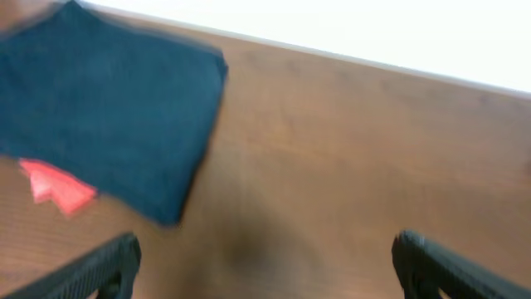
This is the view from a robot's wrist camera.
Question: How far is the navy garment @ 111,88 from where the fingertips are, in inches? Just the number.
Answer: 11

